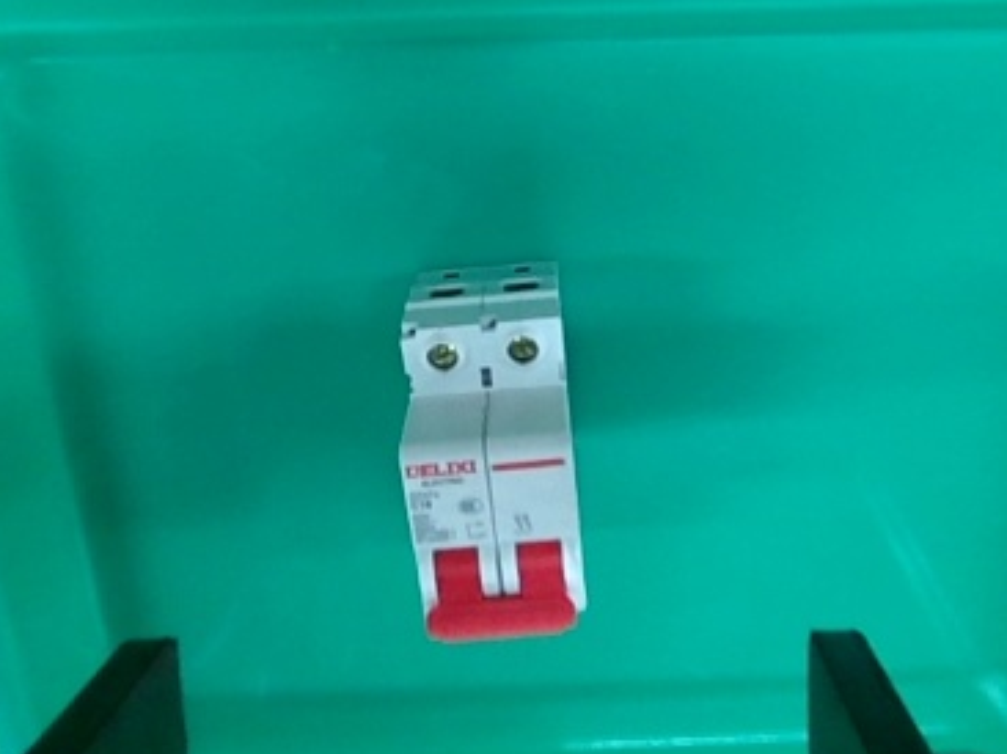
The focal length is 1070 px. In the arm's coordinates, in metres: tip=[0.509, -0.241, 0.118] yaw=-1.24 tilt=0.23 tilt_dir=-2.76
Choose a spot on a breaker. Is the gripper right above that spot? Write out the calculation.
Breaker: pixel (488, 460)
Going straight down, the gripper lands at: (505, 457)
Offset right in the picture ≈ -0.004 m
Offset up in the picture ≈ -0.001 m
Picture right, in the arm's axes = (cos(yaw), sin(yaw)) = (cos(-1.24), sin(-1.24)) = (0.325, -0.946)
Picture up, in the arm's axes = (-sin(yaw), cos(yaw)) = (0.946, 0.325)
Move = offset right × picture right + offset up × picture up = -0.004 × (0.325, -0.946) + (-0.001) × (0.946, 0.325) = (-0.002, 0.003) m
Target = tip + move = (0.509, -0.241) + (-0.002, 0.003) = (0.507, -0.238) m
Length of the move = √((-0.002)² + 0.003²) = 0.004 m
Lined up (within 0.02 m)? 0.004 < 0.02, so yes
